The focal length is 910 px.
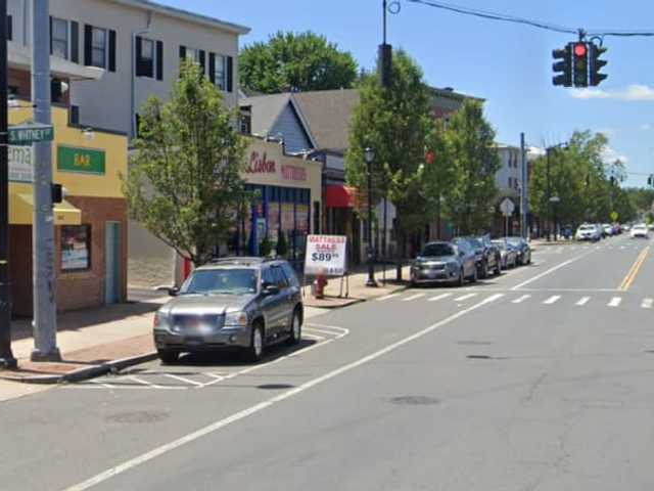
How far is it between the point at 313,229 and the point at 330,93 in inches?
720

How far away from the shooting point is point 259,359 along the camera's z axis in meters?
15.0

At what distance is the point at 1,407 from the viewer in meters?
11.1

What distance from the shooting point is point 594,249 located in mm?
69061

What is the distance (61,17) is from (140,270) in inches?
443

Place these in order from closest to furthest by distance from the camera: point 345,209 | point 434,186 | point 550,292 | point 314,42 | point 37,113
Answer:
point 37,113 → point 550,292 → point 434,186 → point 345,209 → point 314,42

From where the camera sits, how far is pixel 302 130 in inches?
1741

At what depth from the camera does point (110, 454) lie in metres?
8.33

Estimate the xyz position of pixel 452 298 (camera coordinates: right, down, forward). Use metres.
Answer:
(3.83, 1.61, 27.71)

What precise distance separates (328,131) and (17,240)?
32.2m

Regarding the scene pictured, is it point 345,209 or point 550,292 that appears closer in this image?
point 550,292

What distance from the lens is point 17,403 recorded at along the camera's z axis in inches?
447

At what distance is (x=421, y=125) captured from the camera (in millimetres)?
33814

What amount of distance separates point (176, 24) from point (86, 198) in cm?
1824

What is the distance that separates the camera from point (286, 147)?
41672mm

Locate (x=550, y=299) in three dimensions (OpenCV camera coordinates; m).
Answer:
(6.57, 1.58, 26.70)

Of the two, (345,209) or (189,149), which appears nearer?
(189,149)

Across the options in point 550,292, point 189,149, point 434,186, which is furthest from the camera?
point 434,186

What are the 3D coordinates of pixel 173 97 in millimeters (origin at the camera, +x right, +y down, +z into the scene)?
(-3304, -3173, 19424)

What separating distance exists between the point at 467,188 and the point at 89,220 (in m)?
29.8

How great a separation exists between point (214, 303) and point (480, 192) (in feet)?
119

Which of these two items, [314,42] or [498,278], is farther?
[314,42]

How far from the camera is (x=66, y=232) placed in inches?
850
